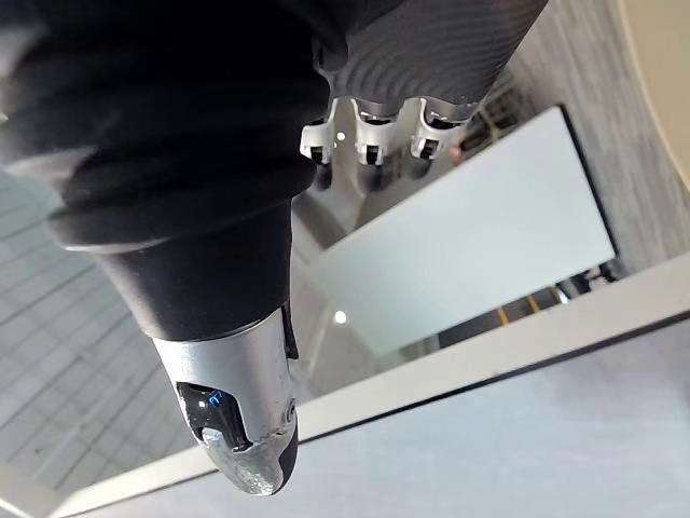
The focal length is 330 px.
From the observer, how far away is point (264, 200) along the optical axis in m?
0.063

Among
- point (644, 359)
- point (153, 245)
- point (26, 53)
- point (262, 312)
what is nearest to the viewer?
point (26, 53)

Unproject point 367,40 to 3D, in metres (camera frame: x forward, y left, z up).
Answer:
(0.073, -0.007, 0.051)

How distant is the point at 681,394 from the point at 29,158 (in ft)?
2.033

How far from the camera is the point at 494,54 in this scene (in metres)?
0.079

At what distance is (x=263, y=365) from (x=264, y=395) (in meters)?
0.016

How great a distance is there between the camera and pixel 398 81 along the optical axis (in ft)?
0.269

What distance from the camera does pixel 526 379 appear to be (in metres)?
0.429

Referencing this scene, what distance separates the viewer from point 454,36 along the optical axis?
0.239 feet

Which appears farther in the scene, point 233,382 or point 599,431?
point 599,431

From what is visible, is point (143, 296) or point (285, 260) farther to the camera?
point (285, 260)

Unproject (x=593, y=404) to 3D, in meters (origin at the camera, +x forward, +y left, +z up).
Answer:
(0.430, -0.341, -0.177)

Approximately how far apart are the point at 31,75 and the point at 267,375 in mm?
96

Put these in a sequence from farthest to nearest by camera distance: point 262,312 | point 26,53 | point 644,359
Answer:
point 644,359, point 262,312, point 26,53

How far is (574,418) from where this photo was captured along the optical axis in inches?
17.64

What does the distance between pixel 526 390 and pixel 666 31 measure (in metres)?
0.394

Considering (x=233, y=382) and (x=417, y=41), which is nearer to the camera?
(x=417, y=41)

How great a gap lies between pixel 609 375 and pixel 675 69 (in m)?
0.338

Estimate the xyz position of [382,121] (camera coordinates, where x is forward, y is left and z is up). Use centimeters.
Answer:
(11.9, -1.7, 5.4)

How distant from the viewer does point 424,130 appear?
0.137 m

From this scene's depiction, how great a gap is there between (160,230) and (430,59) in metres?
0.073

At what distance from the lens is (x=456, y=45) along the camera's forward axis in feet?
0.247

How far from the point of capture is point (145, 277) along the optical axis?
67 mm
